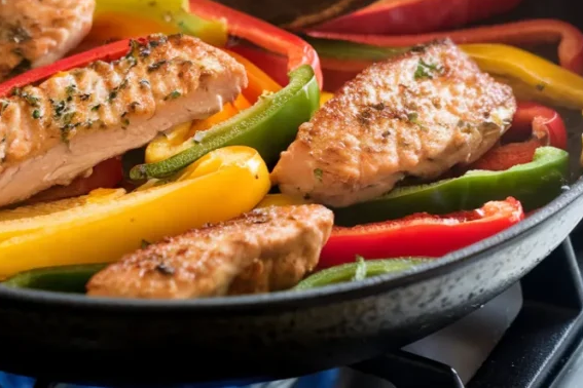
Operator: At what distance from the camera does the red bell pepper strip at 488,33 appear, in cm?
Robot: about 60.7 centimeters
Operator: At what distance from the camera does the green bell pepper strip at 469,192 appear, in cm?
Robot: about 51.4 centimeters
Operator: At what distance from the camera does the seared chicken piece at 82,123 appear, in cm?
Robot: about 52.1 centimeters
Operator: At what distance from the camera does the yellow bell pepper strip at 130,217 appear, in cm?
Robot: about 49.1 centimeters
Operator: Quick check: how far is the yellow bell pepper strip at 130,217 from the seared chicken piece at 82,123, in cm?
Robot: about 4.1 centimeters
